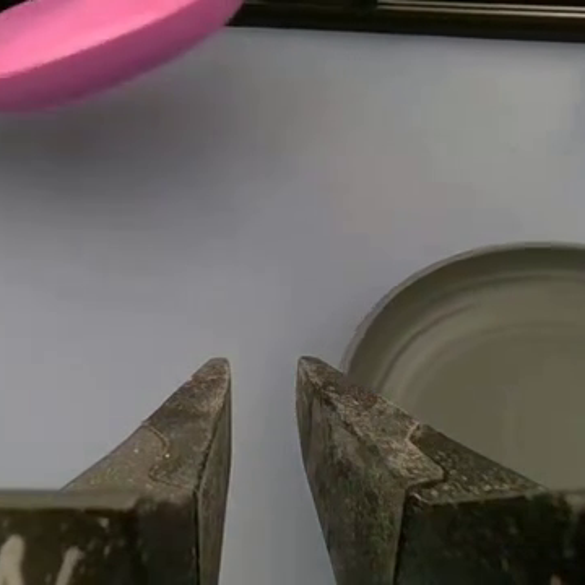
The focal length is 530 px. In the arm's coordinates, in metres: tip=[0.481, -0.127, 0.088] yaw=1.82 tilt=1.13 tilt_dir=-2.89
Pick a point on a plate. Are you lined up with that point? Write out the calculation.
Plate: at (75, 51)
Spot straight below the gripper: (248, 549)
Offset right in the picture ≈ -0.074 m
Offset up in the picture ≈ 0.179 m
Picture right, in the arm's axes = (cos(yaw), sin(yaw)) = (cos(1.82), sin(1.82)) = (-0.247, 0.969)
Picture up, in the arm's axes = (-sin(yaw), cos(yaw)) = (-0.969, -0.247)
Move = offset right × picture right + offset up × picture up = -0.074 × (-0.247, 0.969) + 0.179 × (-0.969, -0.247) = (-0.155, -0.116) m
Target = tip + move = (0.481, -0.127) + (-0.155, -0.116) = (0.326, -0.243) m
Distance to move = √((-0.155)² + (-0.116)²) = 0.194 m
Lined up (within 0.02 m)? 0.194 ≥ 0.02, so no
